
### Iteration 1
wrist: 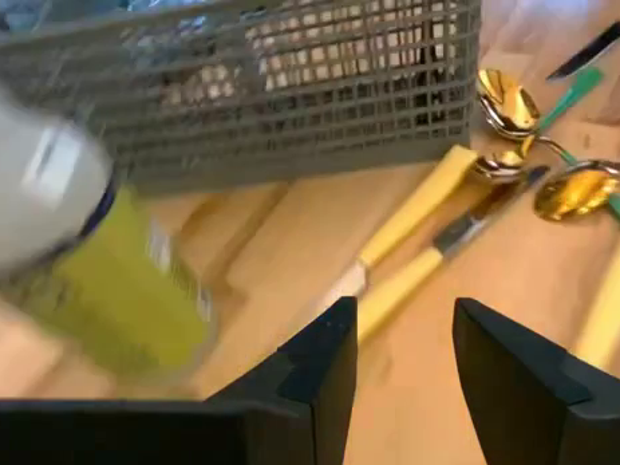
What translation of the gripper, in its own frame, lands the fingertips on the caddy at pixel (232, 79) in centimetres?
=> Left: 8.9 cm; up: 6.1 cm; forward: 19.6 cm.

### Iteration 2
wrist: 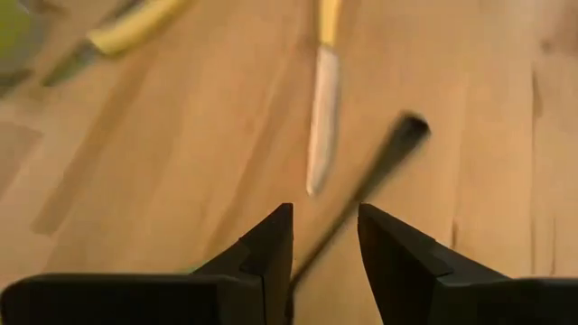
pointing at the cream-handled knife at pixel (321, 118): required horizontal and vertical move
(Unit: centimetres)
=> Right: 1.0 cm; up: 1.5 cm.

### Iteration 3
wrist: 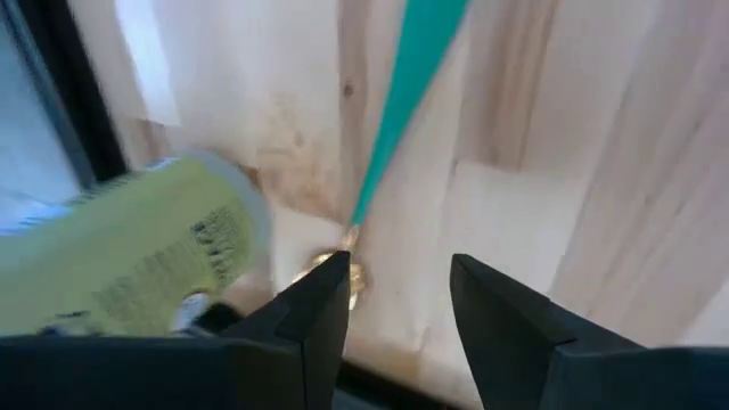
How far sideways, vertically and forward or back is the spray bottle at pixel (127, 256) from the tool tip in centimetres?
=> Left: 8.5 cm; up: 0.3 cm; forward: 0.4 cm.
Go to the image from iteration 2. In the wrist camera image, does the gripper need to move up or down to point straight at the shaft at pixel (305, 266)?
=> Down.
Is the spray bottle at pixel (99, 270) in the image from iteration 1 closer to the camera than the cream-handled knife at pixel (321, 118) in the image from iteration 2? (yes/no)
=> Yes.
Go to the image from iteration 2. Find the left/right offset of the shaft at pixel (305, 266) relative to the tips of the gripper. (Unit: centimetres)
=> Left: 0.2 cm.
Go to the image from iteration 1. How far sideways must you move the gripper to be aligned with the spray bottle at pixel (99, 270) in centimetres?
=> Left: 11.2 cm.
